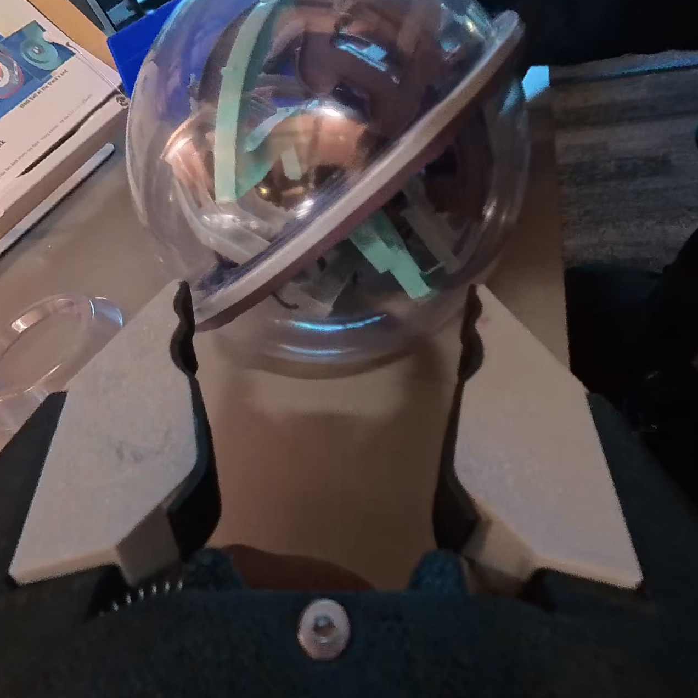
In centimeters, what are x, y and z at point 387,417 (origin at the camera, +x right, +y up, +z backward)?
(1.6, -2.9, -20.2)

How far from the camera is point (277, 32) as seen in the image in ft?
0.401

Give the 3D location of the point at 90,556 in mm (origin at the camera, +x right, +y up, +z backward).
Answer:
(-36, -28, -61)

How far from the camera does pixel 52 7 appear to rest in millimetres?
428

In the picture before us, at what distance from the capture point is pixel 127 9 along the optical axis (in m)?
2.465

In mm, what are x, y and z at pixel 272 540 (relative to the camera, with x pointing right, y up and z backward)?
(-32, -76, -183)

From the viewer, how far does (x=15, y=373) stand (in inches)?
11.42

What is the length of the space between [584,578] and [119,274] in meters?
0.355

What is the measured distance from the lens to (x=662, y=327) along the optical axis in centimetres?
25.9

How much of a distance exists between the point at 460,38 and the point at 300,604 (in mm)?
145

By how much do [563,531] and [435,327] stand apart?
159 millimetres

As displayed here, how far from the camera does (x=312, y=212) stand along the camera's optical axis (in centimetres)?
11.4

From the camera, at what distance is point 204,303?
128mm

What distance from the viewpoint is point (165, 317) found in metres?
0.107

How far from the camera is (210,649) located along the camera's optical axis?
5.0 centimetres

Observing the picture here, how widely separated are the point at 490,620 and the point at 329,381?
0.171 m
